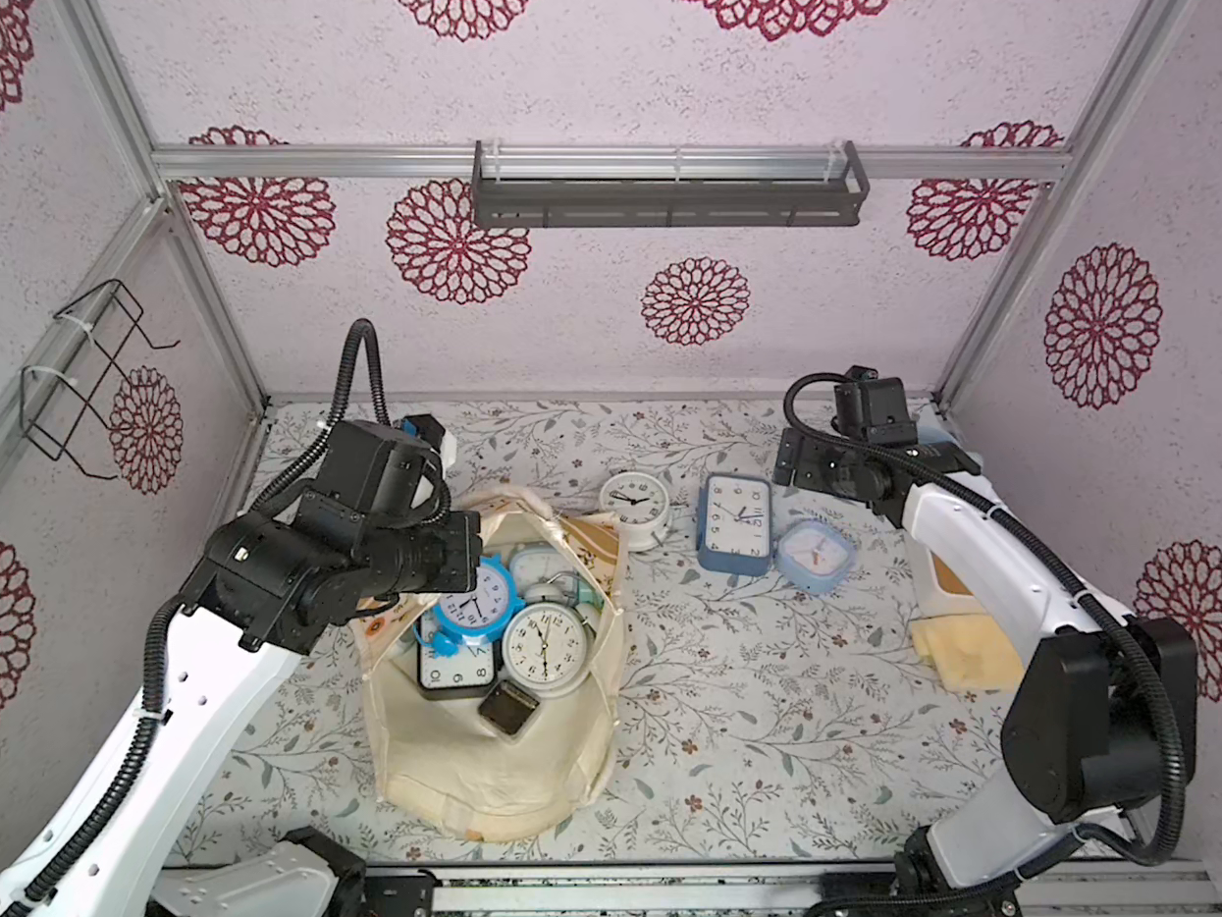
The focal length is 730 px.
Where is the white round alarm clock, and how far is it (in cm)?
(638, 501), 104.4 cm
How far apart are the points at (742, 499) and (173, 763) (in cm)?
82.9
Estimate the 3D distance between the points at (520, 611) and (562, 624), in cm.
5.4
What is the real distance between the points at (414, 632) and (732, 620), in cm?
41.5
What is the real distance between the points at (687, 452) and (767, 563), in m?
0.234
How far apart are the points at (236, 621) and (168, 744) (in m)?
0.071
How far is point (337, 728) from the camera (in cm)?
88.2
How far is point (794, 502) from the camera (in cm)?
109.0
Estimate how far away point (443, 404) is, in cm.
122.9
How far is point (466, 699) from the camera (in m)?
0.902
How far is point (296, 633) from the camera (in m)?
0.435
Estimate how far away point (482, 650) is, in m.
0.903
